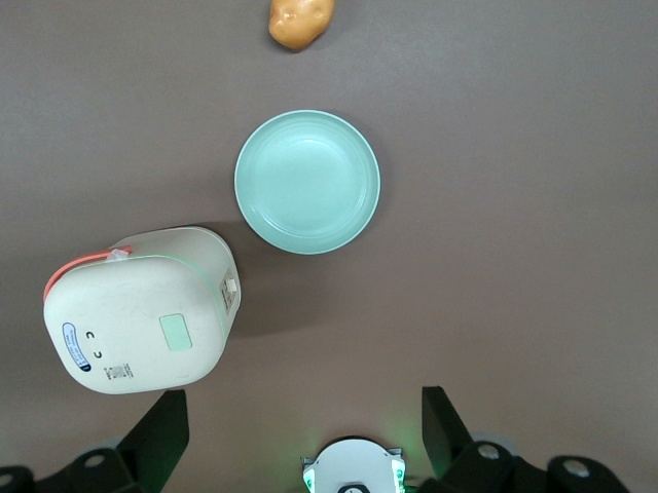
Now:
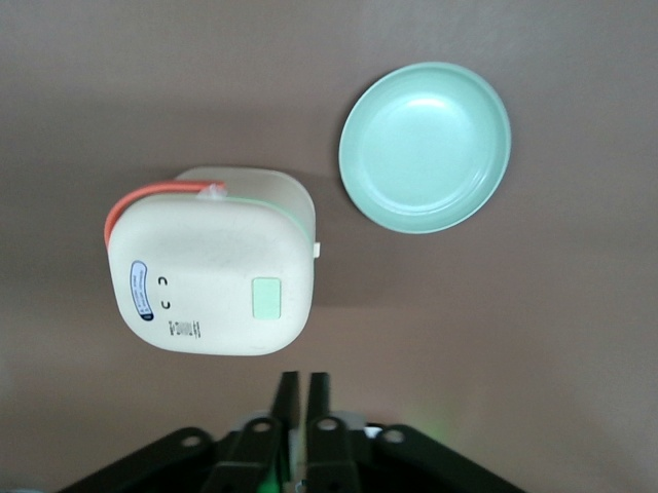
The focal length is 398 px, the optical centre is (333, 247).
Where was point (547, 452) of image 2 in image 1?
[521, 433]
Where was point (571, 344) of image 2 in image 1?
[503, 323]
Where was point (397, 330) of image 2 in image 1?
[339, 342]
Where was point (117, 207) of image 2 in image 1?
[49, 284]
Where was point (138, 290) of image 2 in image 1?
[72, 346]
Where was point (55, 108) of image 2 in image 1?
[6, 214]
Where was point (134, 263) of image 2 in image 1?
[63, 325]
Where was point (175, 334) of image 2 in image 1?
[112, 378]
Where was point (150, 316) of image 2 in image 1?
[88, 367]
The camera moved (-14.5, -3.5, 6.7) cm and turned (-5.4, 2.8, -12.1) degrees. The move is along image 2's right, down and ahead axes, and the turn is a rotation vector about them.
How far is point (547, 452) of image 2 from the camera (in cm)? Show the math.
Match in image 1: (521, 433)
Lens distortion: small
Corrected for the turn = (521, 433) rotated by (5.4, -2.8, 12.1) degrees = (454, 417)
Shift in x = 454 - 547 = -93 px
Pixels from centre = 454 - 333 = 121 px
Depth = (focal length · move right - pixels from centre · move ahead) / shift = (398 · (-14.5) - 121 · 6.7) / (-93) = (-5771 - 810.7) / (-93) = -6581.7 / (-93) = 70.8 cm
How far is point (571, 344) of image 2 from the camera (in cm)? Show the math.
Match in image 1: (503, 323)
Lens distortion: small
Corrected for the turn = (503, 323) rotated by (5.4, -2.8, 12.1) degrees = (463, 315)
Shift in x = 463 - 571 = -108 px
Pixels from centre = 463 - 333 = 130 px
Depth = (focal length · move right - pixels from centre · move ahead) / shift = (398 · (-14.5) - 130 · 6.7) / (-108) = (-5771 - 871) / (-108) = -6642 / (-108) = 61.5 cm
